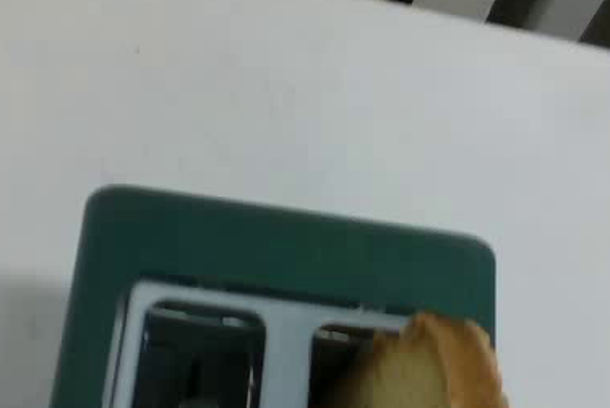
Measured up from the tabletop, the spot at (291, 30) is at 0 millimetres.
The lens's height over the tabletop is 434 millimetres.
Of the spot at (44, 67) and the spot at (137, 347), the spot at (137, 347) is higher.
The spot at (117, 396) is 167 millimetres above the tabletop.
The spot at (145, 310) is 169 millimetres above the tabletop.
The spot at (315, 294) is 171 millimetres above the tabletop.
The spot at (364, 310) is 171 millimetres above the tabletop.
